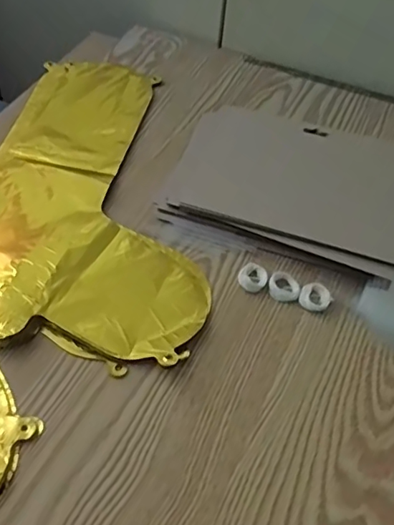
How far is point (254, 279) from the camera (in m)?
0.445
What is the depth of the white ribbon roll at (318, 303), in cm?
43.5
